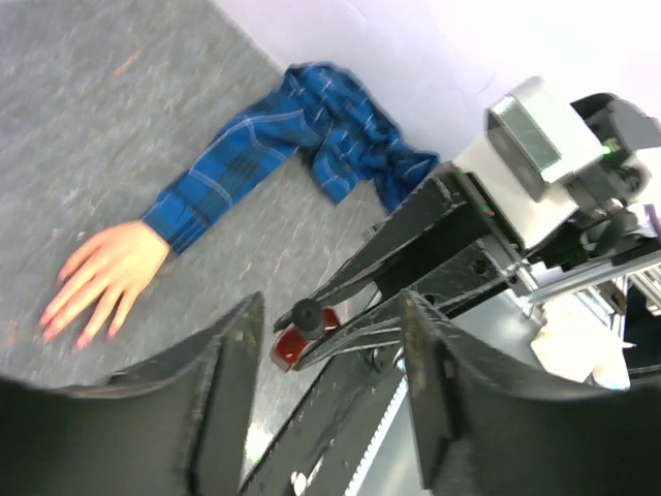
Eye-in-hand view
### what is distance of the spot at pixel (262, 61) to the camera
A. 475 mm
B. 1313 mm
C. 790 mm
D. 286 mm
C

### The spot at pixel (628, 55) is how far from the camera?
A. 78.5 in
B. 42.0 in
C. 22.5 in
C

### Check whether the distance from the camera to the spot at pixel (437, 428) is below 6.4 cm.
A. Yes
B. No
B

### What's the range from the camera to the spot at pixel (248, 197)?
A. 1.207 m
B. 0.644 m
B

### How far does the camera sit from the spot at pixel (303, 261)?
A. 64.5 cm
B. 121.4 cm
A

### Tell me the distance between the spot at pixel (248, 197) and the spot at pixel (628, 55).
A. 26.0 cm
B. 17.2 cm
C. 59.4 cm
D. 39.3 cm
C

